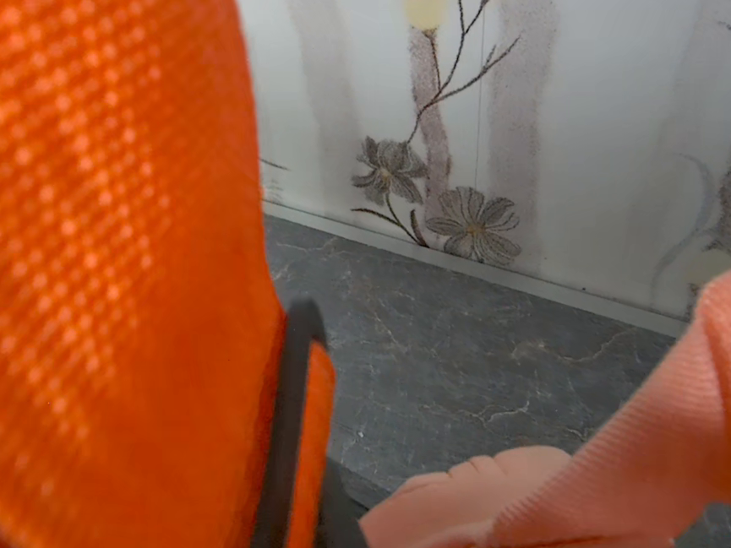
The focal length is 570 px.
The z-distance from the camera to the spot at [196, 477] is 7.3 cm.
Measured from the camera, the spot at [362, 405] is 59.1 cm away.
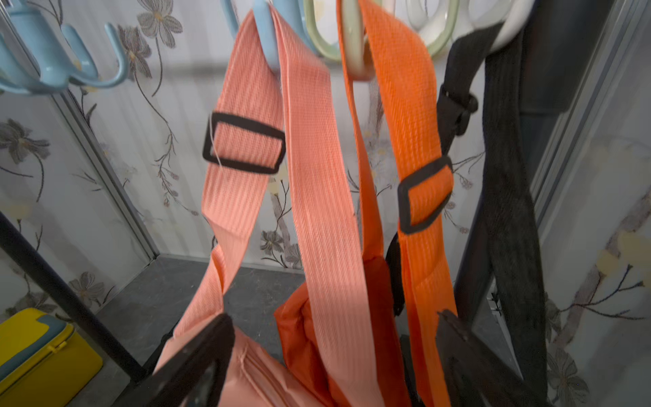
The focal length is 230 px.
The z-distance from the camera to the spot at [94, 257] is 73.5 cm.
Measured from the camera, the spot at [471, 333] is 8.0 cm away.
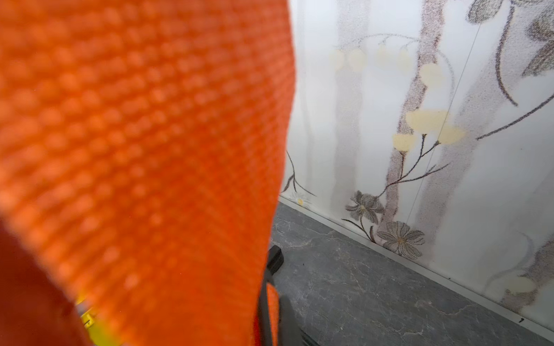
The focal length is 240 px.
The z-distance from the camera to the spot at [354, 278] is 56.0 cm.
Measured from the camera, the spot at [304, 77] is 51.1 cm away.
